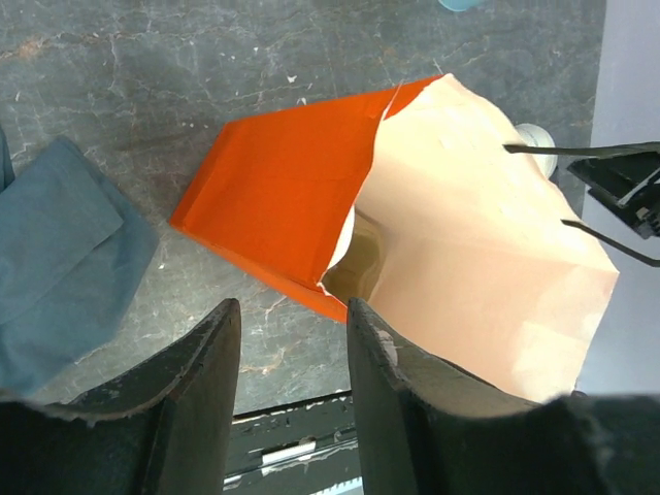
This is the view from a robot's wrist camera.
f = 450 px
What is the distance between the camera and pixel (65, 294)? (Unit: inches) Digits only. 13.1
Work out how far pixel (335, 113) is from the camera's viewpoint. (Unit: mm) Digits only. 239
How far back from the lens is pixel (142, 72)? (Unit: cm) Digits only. 37.0
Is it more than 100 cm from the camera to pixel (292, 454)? No
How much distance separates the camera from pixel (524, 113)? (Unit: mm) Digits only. 682
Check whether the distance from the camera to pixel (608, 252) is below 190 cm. Yes
